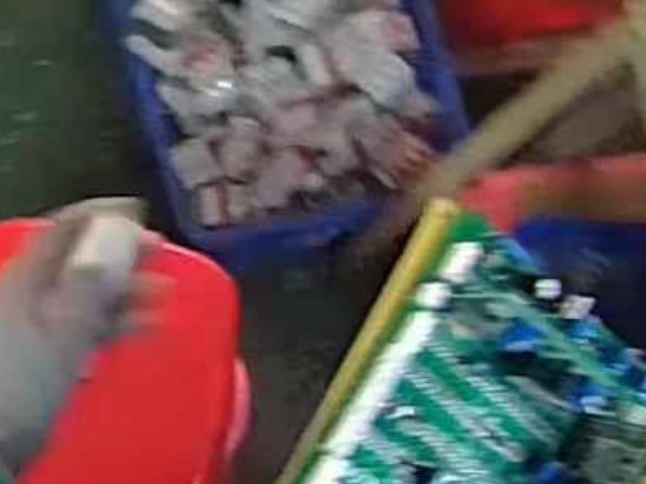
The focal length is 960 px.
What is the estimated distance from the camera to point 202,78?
1355mm

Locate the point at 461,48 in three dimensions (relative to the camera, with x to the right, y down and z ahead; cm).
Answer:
(20.3, -30.8, 172.0)

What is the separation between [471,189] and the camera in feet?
3.848

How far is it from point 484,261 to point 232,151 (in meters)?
0.974

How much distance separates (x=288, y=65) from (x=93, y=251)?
93.2 cm

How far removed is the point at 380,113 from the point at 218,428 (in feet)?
2.000

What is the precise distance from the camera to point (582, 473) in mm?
420

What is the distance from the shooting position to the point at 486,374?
16.23 inches

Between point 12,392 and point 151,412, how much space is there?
1.628 feet

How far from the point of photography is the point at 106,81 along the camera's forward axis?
56.34 inches

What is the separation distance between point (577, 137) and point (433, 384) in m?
0.894

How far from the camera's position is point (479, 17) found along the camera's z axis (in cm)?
166.4

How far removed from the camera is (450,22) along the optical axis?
1756mm

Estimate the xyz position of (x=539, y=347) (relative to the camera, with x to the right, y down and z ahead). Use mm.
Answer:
(77, 42, 396)

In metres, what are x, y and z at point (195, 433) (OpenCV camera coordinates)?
(-0.118, 0.178, 0.883)

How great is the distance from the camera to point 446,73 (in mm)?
1529

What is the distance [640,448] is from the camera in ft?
1.354
